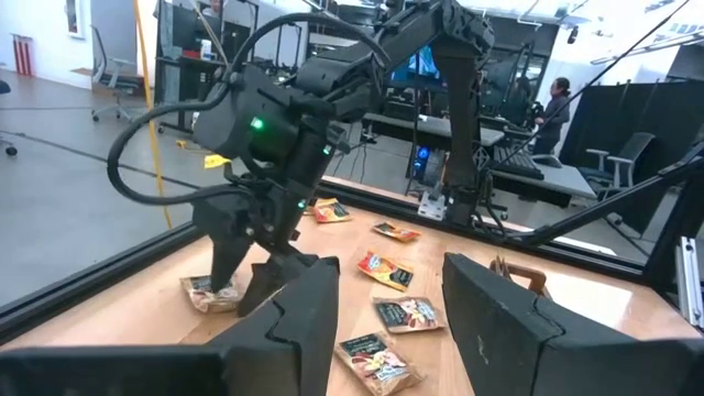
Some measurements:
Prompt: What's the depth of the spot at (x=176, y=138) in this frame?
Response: About 424cm.

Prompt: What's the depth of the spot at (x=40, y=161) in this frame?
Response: About 285cm.

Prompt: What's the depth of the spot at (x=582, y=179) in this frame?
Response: About 122cm.

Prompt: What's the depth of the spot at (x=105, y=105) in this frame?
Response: About 497cm.

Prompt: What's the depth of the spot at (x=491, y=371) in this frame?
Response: About 8cm.

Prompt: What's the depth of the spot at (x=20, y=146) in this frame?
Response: About 307cm.

